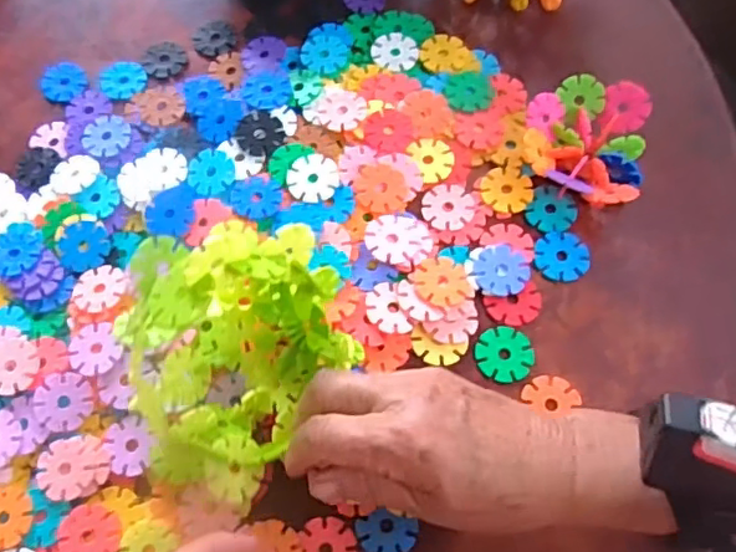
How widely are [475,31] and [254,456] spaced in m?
0.345

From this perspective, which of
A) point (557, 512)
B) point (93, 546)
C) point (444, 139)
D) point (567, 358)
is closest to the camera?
point (557, 512)

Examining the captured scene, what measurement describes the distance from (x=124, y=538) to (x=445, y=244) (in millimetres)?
245

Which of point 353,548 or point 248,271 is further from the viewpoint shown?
point 353,548

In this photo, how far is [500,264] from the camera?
0.419 metres

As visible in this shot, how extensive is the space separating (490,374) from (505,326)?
30 millimetres

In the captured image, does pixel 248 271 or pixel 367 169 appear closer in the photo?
pixel 248 271

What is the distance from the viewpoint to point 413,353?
0.403 m

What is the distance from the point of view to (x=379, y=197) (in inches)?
16.98

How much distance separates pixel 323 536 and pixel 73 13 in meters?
0.401

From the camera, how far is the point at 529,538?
36.4cm

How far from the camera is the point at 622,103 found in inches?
17.07

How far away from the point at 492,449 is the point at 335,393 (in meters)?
0.072

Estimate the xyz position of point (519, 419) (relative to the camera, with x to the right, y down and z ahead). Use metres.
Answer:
(0.066, 0.064, 0.315)

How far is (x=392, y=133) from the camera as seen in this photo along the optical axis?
44.5cm

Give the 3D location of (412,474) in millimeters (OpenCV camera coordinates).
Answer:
(17, 82, 291)

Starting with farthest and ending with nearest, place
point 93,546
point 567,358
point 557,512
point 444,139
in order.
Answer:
point 444,139 → point 567,358 → point 93,546 → point 557,512

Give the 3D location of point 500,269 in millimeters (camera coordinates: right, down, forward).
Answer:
(76, -4, 419)

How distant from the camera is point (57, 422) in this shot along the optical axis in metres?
0.371

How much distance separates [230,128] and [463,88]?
154mm

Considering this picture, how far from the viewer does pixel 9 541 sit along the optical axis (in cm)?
34.9

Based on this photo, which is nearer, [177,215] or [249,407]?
[249,407]

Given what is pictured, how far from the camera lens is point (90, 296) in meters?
0.402
